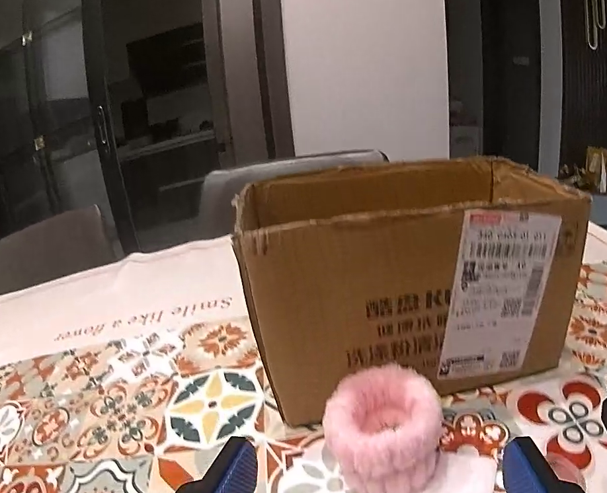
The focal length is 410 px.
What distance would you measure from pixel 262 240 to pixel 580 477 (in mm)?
230

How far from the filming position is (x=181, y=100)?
333.7cm

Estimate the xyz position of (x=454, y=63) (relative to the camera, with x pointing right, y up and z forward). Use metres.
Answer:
(1.296, 1.795, 3.377)

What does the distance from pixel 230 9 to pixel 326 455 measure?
164.4 cm

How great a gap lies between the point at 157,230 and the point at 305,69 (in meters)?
2.30

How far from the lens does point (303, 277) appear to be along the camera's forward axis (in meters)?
0.23

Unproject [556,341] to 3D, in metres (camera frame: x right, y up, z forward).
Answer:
(0.193, -0.067, 0.263)

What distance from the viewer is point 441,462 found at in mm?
215

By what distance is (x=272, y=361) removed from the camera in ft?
0.81

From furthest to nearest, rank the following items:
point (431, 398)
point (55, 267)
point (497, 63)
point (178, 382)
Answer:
point (497, 63) > point (55, 267) > point (178, 382) > point (431, 398)

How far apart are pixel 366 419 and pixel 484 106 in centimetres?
366.0

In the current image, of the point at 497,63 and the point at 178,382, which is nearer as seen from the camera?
the point at 178,382

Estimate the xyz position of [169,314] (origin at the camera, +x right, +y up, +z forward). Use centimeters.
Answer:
(-16.6, -7.6, 47.8)

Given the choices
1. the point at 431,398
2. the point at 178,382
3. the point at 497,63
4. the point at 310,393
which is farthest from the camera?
the point at 497,63

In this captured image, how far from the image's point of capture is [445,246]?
0.23m

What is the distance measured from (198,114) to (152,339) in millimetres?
3298

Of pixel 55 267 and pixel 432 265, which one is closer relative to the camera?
pixel 432 265

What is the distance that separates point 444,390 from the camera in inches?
10.58

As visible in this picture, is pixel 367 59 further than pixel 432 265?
Yes

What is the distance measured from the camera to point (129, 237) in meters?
1.63

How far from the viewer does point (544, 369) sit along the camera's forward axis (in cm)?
27.4

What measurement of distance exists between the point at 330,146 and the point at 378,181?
1.15 metres

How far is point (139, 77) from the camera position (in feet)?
10.49
